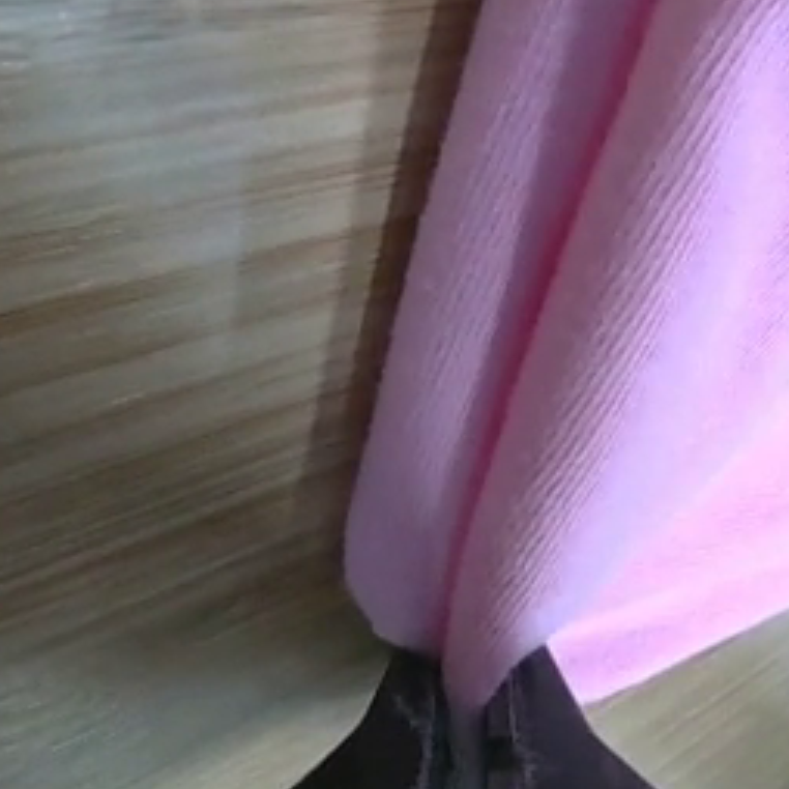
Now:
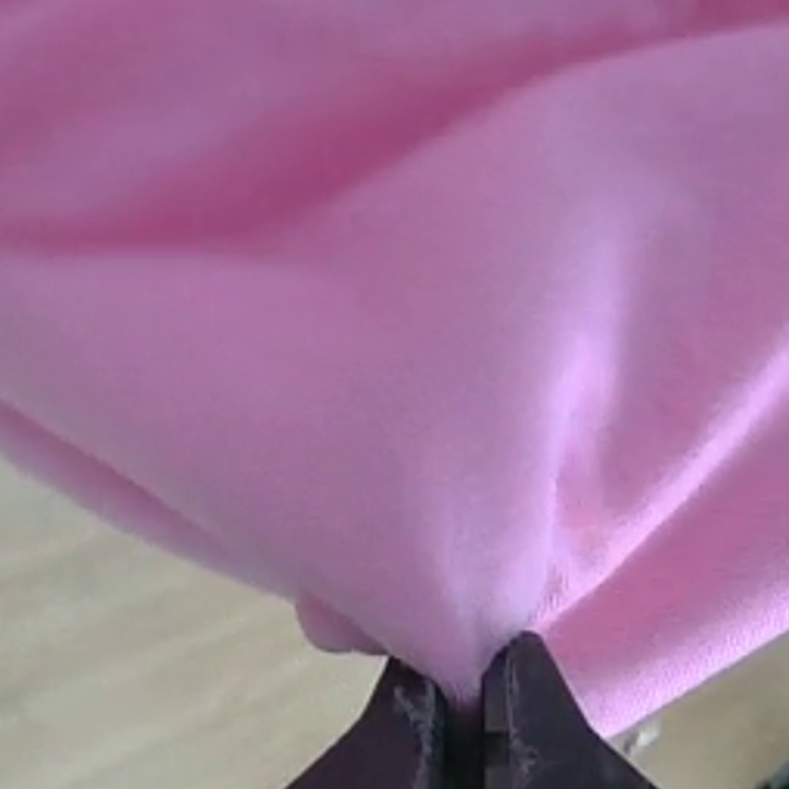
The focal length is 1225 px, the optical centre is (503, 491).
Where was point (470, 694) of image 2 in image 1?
on the gripper
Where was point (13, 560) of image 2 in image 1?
out of view
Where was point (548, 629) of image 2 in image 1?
moved
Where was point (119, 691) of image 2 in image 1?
out of view
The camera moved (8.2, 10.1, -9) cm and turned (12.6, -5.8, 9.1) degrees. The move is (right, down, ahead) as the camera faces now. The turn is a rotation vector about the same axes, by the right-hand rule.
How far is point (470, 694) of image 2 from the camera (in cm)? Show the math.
In image 1: it moves with the camera, so can't triangulate
Estimated depth ≈ 11.8 cm
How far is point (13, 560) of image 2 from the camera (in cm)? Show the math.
In image 1: out of view, so can't triangulate
Estimated depth ≈ 24.7 cm
